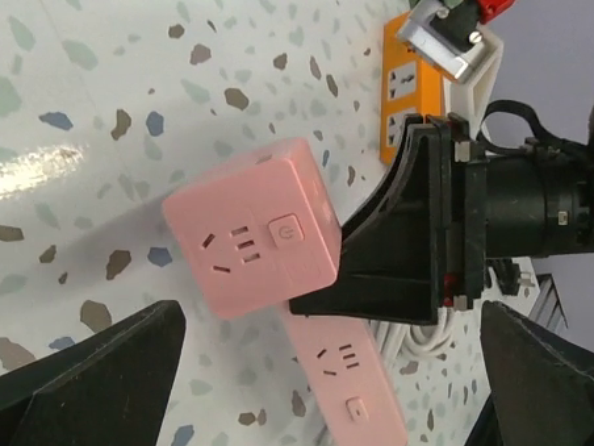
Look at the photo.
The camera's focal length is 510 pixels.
<question>Does aligning the hand with the cube at (251, 241) involve moving right? (yes/no)</question>
<answer>no</answer>
<question>What's the remaining forward stroke to the cube at (251, 241), in inches? Just the number.</question>
<answer>2.2</answer>
